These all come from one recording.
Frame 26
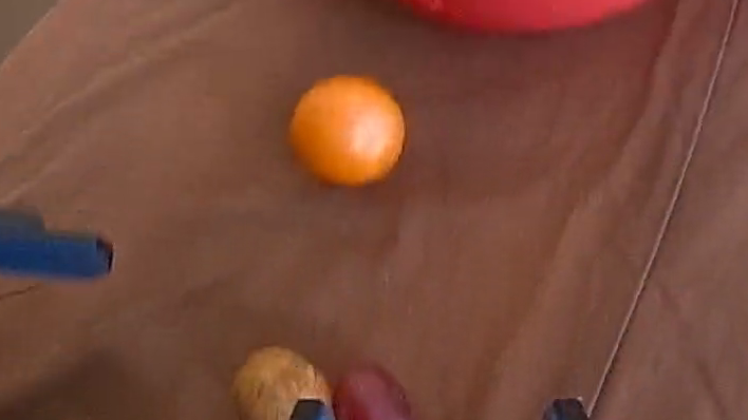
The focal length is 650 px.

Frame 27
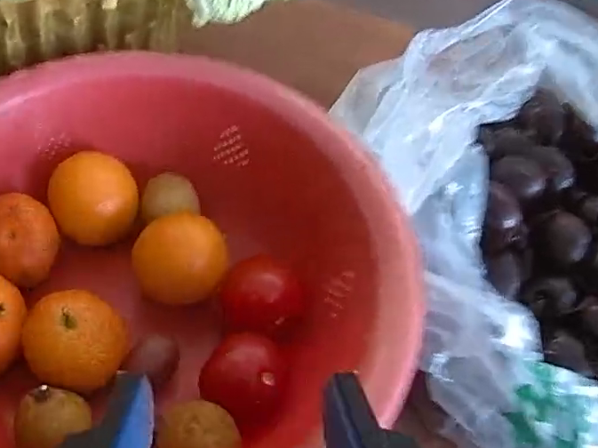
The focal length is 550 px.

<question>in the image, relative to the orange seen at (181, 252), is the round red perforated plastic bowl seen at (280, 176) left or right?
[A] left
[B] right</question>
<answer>[B]</answer>
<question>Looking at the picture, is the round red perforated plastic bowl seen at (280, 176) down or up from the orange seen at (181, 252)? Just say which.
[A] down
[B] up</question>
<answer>[B]</answer>
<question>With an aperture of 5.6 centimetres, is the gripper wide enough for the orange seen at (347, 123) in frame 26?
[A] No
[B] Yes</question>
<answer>[B]</answer>
